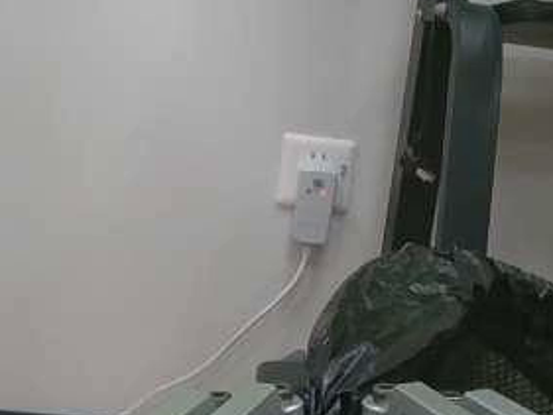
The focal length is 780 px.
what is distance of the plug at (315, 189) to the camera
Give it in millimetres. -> It's about 887mm away.
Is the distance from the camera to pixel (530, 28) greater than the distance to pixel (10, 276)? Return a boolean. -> False
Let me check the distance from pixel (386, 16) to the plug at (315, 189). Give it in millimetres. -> Around 216mm.
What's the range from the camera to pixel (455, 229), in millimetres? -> Estimated at 642mm.
